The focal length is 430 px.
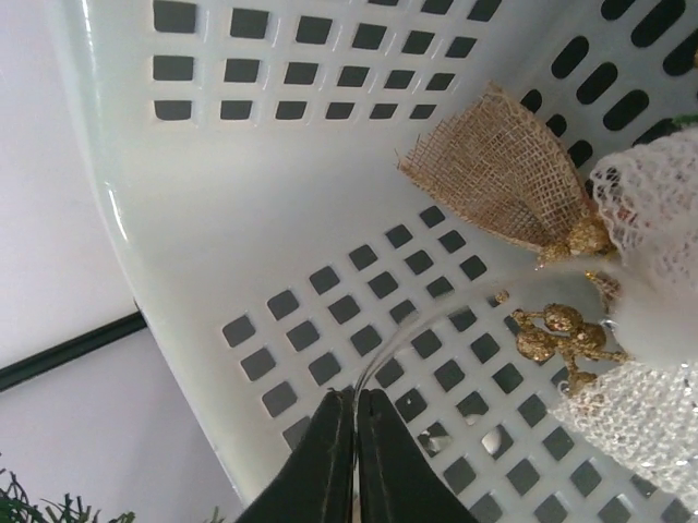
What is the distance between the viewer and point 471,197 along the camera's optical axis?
0.415ft

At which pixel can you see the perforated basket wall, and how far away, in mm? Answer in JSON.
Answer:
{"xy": [217, 196], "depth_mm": 115}

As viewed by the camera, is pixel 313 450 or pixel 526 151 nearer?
pixel 313 450

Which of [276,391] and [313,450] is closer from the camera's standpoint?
[313,450]

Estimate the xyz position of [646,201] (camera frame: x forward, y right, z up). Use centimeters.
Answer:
(7.7, 5.5, 1.1)

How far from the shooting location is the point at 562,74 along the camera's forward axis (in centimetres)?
11.0

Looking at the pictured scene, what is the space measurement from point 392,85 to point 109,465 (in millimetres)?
842

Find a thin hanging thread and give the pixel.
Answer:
(378,357)

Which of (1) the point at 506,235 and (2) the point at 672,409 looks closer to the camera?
(2) the point at 672,409

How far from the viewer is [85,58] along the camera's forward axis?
0.255ft

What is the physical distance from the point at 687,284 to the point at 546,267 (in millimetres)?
29

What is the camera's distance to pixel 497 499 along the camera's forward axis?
0.350 feet

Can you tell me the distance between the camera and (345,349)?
0.116 meters

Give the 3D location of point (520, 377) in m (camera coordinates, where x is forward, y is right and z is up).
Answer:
(0.119, 0.049, -0.032)

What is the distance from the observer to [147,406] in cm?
79.8

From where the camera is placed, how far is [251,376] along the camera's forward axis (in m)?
0.109

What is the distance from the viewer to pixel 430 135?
126 mm

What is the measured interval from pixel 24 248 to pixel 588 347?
68.5 cm

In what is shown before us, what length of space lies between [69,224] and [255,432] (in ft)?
2.013
